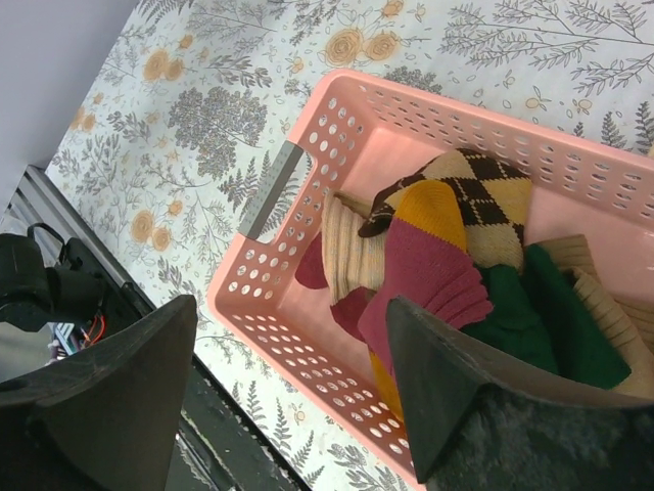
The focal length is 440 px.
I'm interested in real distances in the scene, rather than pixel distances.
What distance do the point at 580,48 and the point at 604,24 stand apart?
0.021m

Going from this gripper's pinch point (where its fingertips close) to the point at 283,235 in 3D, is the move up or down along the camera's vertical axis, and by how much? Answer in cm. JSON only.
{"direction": "up", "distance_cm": 2.8}

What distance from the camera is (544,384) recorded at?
0.249ft

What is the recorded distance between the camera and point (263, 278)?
0.371 metres

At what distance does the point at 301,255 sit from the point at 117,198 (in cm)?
29.9

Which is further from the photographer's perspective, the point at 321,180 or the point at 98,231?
the point at 98,231

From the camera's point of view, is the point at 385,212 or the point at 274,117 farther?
the point at 274,117

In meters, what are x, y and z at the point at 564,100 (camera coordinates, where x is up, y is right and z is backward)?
(0.105, 0.172, -0.333)

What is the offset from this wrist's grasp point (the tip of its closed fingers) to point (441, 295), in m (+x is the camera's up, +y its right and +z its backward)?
(-0.006, 0.072, -0.086)

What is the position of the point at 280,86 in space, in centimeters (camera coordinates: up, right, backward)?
(16.6, -4.9, -46.0)

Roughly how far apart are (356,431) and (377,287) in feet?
0.359

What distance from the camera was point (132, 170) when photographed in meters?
0.546

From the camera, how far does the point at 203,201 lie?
0.476 m

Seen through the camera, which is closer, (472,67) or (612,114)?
(612,114)

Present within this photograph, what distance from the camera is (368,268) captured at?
13.13 inches

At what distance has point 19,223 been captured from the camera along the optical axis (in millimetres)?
635

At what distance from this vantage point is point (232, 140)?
0.475 meters

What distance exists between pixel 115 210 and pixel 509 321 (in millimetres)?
482

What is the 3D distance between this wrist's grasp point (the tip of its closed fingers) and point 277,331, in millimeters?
213

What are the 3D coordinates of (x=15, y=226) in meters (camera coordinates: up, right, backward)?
(0.030, -0.482, -0.645)

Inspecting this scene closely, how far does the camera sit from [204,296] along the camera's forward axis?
17.68 inches

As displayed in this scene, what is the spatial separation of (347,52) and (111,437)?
1.377 feet

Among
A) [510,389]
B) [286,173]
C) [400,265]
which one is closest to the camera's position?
[510,389]

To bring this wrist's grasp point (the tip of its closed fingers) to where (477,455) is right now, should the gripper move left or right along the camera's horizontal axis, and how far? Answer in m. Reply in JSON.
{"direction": "right", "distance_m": 0.038}

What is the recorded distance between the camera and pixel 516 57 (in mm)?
356

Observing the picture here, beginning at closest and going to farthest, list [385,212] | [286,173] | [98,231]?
[385,212] → [286,173] → [98,231]

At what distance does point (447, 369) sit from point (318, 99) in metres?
0.275
